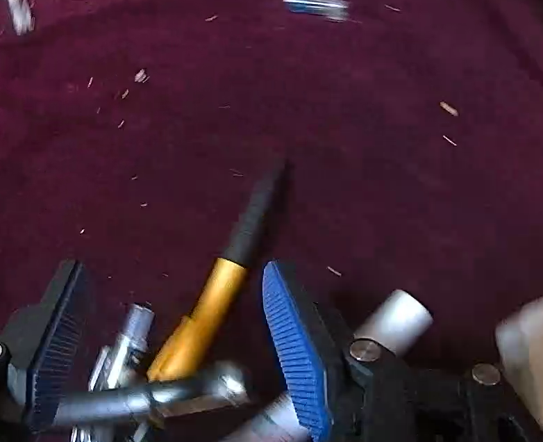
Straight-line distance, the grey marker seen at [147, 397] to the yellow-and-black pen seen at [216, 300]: 2 inches.
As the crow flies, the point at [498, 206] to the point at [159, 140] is 6 inches.
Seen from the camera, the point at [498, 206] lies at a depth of 7 inches.
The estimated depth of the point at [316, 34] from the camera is 9 inches.
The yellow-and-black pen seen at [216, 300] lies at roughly 6 inches from the camera.
